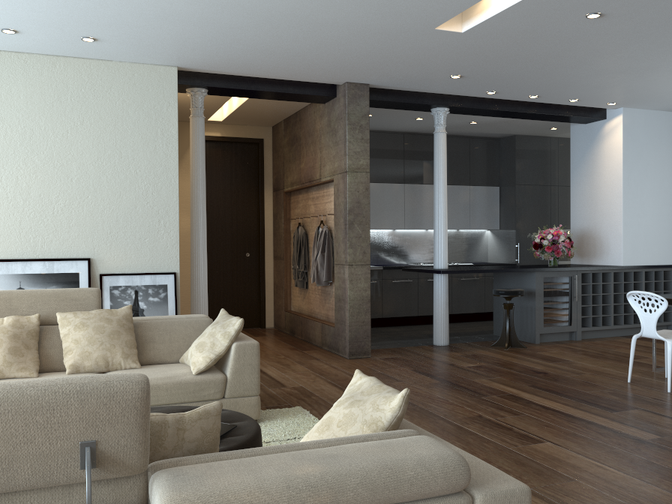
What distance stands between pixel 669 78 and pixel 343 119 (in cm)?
351

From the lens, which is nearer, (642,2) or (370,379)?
(370,379)

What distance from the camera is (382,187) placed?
1029 cm

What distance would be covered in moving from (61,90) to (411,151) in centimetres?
569

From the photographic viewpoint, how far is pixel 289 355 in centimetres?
747

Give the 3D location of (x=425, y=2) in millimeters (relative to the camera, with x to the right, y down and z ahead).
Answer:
(649, -1804, 4808)

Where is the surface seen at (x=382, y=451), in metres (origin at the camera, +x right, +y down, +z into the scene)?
(0.12, 0.54, 1.78)

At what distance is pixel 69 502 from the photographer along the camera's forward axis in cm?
164

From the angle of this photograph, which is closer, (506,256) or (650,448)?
(650,448)

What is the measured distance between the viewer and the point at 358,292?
7.24 meters

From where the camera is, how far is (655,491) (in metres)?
3.31

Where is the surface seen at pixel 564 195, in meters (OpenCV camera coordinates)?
(3.81, -0.95, 11.05)

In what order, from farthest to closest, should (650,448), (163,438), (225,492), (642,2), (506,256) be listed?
(506,256), (642,2), (650,448), (163,438), (225,492)

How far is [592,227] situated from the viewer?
29.9 ft

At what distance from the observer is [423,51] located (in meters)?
6.03

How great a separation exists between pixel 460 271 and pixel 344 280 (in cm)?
143

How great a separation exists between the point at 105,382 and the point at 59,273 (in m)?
4.95

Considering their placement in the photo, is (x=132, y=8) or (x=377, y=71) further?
(x=377, y=71)

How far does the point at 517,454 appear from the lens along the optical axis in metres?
3.92

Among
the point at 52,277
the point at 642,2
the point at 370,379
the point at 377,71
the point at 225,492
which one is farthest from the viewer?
the point at 377,71

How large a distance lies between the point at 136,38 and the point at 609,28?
392cm

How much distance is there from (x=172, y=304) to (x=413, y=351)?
284 cm

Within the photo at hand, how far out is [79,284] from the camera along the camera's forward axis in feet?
20.2
